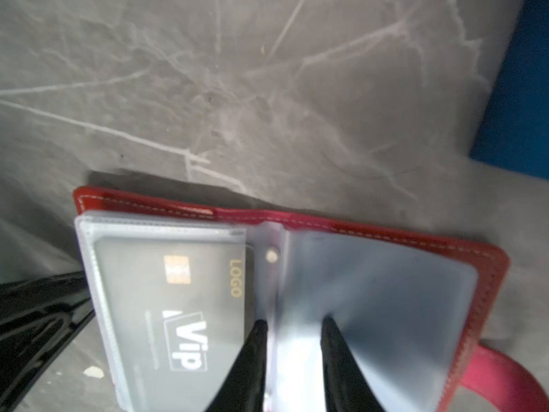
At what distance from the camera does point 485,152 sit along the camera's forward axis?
6.3 cm

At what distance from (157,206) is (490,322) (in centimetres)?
13.4

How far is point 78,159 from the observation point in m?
0.093

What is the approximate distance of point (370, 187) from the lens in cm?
7.7

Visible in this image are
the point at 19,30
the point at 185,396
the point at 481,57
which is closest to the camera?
the point at 481,57

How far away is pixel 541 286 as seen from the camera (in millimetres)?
78

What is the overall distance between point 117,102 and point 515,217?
0.139 m

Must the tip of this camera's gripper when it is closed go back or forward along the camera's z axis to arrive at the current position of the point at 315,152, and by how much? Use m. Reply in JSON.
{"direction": "back", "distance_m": 0.019}

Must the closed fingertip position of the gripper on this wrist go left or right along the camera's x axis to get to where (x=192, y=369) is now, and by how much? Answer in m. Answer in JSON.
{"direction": "left", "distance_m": 0.040}

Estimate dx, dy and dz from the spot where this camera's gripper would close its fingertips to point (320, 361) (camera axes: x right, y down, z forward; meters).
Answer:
(0.013, 0.009, -0.003)

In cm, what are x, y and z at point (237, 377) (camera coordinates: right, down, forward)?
(-1.1, 4.9, 7.2)

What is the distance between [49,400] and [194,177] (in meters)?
0.185

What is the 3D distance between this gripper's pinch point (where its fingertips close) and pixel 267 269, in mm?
30

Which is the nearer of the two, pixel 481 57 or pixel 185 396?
pixel 481 57

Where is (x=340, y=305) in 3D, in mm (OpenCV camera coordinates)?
(25, 34, 85)

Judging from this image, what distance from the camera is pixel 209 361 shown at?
100 millimetres

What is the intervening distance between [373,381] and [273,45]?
0.382ft

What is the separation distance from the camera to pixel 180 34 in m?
0.072

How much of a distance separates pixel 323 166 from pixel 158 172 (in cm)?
6.1

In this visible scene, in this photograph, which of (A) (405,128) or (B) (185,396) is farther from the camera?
(B) (185,396)

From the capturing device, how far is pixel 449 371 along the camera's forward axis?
8.4cm

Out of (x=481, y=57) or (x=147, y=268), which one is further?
(x=147, y=268)

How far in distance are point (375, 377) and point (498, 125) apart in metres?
0.090

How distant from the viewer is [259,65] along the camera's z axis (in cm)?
7.1

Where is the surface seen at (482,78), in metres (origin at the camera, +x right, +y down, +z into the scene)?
(0.059, -0.034, 0.062)

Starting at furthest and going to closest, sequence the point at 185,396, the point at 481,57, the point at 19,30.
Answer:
1. the point at 185,396
2. the point at 19,30
3. the point at 481,57

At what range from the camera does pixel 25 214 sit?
107 millimetres
